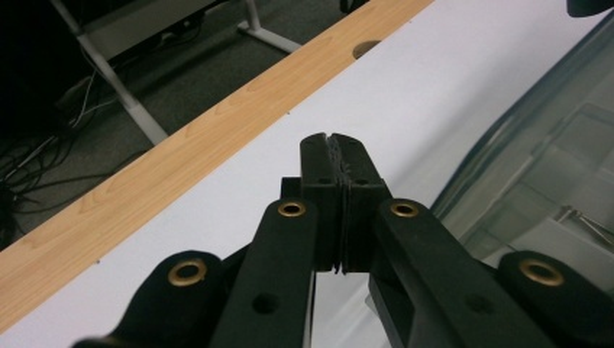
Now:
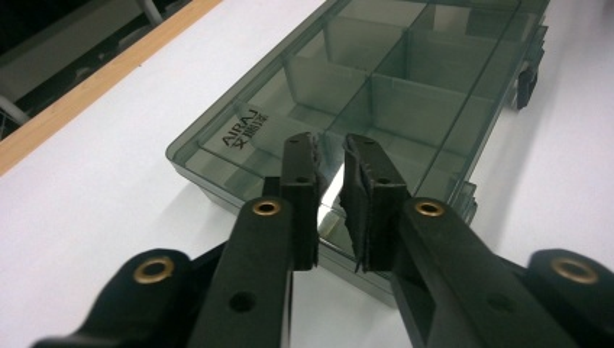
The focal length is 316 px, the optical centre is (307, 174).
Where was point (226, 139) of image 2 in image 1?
hidden
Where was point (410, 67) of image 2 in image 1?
out of view
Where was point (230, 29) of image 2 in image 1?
[389, 91]
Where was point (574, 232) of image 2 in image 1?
out of view
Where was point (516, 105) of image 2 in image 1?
out of view
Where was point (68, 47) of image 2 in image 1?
[163, 14]
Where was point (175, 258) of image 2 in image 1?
on the gripper
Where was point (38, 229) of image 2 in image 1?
hidden
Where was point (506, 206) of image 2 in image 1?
out of view
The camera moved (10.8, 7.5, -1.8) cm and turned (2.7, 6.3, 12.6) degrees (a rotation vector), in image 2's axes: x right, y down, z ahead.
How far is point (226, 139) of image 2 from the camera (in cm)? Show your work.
In image 1: hidden, so can't triangulate
Estimated depth ≈ 16.4 cm
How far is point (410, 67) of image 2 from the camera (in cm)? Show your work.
In image 1: out of view, so can't triangulate
Estimated depth ≈ 20.6 cm
